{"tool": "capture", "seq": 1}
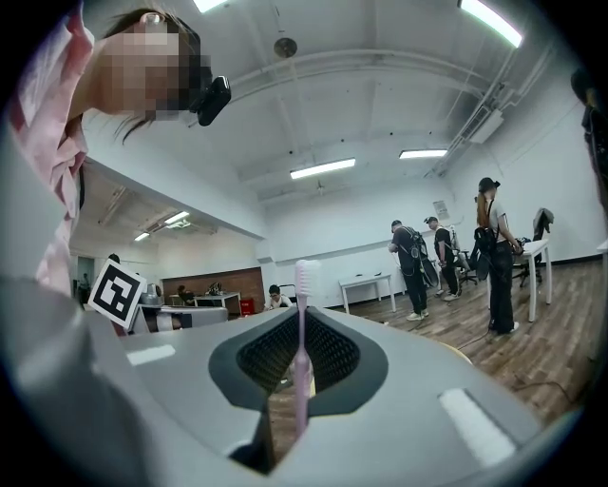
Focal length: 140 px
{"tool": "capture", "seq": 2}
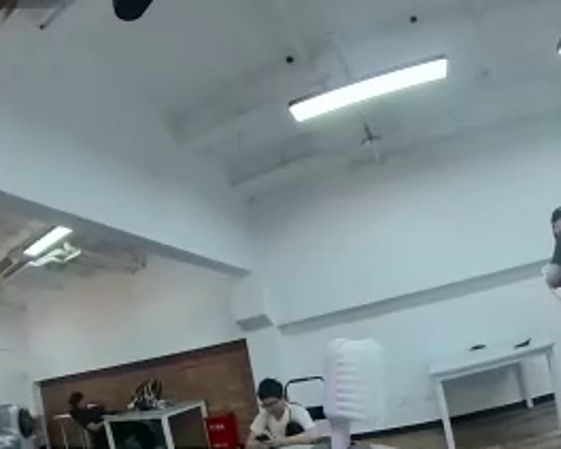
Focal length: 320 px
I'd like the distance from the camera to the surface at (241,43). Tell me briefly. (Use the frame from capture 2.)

Estimated at 8.0 ft.

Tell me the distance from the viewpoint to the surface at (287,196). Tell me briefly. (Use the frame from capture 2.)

It's 12.9 ft away.

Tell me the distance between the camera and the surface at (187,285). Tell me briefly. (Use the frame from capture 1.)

That's 14.1 ft.

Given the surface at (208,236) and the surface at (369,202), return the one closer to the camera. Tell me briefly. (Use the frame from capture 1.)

The surface at (369,202) is closest.

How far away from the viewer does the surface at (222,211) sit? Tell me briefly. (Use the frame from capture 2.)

Roughly 11.2 ft from the viewpoint.

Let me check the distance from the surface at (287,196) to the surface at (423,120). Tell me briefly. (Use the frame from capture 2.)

They're about 5.7 ft apart.

